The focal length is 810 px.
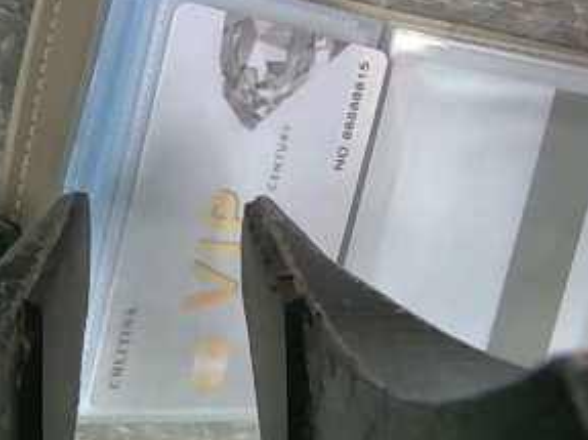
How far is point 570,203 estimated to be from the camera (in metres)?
0.199

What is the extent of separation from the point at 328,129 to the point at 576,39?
0.210 ft

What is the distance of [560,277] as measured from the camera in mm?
202

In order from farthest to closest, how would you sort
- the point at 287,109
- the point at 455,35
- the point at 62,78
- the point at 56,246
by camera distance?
the point at 455,35 → the point at 287,109 → the point at 62,78 → the point at 56,246

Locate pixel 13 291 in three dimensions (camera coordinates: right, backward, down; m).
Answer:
(-0.035, -0.097, 0.009)

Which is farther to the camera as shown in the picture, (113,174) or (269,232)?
(113,174)

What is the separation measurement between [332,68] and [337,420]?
112mm

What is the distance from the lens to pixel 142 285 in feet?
0.545

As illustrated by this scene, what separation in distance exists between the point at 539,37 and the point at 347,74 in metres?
0.050

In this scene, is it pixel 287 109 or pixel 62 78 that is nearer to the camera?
pixel 62 78

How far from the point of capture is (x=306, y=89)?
0.558ft

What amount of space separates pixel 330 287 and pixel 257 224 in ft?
0.102

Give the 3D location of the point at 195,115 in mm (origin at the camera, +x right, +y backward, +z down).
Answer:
(-20, -158, -21)

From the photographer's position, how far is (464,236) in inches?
7.80

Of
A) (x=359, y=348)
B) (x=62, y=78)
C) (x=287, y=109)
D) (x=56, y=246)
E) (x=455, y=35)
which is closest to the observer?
(x=359, y=348)

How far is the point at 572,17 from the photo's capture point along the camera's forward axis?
19.2 centimetres

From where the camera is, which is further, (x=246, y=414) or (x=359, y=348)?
(x=246, y=414)

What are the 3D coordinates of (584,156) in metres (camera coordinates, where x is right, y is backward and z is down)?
(0.067, -0.197, -0.015)

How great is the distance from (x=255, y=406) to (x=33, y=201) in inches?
3.05

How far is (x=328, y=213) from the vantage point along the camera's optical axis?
0.602 feet

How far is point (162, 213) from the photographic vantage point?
0.162 metres

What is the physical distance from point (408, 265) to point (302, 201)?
0.034m

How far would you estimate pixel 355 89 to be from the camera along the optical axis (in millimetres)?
176
